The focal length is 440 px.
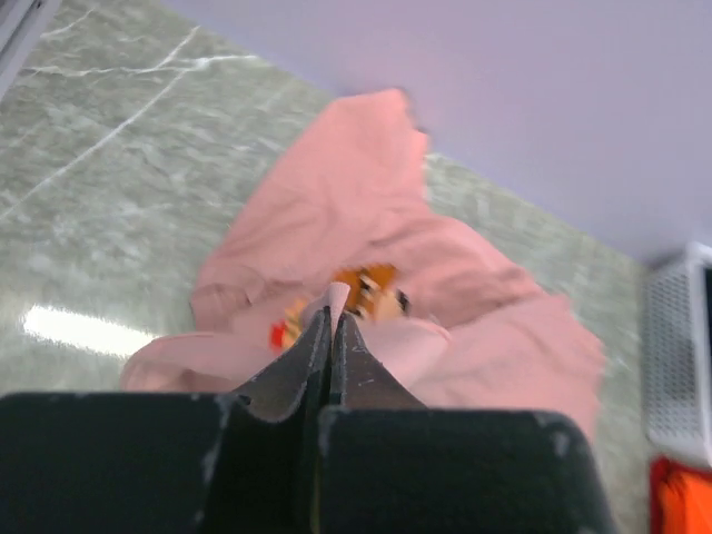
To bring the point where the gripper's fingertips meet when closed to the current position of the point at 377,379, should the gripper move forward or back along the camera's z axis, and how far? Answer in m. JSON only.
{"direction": "back", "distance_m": 0.061}

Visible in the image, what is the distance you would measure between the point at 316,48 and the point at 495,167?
0.29 metres

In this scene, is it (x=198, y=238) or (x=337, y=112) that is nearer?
(x=198, y=238)

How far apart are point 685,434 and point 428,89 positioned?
1.987ft

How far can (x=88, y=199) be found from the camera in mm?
389

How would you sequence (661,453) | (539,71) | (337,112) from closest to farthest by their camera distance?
(539,71), (337,112), (661,453)

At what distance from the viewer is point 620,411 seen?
668mm

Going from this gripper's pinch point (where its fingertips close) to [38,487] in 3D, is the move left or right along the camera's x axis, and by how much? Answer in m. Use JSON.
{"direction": "left", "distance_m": 0.016}

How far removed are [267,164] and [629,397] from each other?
655 mm

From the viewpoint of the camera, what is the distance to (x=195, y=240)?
0.42 meters

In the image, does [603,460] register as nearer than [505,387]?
No

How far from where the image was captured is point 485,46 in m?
0.44

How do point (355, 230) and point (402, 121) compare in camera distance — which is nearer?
point (355, 230)

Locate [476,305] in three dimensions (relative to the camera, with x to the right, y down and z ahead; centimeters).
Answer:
(16.1, 4.7, 57.2)

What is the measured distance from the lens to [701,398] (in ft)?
1.98

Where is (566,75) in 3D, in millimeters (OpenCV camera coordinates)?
(224, -205, 454)

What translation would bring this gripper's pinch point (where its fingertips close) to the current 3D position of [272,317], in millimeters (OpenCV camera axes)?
(-78, 31, 294)

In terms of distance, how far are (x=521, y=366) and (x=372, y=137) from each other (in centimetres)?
36.1

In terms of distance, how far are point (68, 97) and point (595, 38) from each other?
0.50 meters

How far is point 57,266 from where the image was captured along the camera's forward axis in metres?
0.37

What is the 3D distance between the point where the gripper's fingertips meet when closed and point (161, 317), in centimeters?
30.1

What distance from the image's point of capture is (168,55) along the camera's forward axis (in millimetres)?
455

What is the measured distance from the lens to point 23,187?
368mm

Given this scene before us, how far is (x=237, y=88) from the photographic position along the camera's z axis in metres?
0.48

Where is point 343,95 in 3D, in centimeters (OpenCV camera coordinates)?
(-1.4, -22.0, 54.6)

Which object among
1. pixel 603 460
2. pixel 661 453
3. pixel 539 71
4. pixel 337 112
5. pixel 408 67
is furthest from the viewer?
pixel 661 453

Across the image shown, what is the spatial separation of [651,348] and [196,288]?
0.72 m
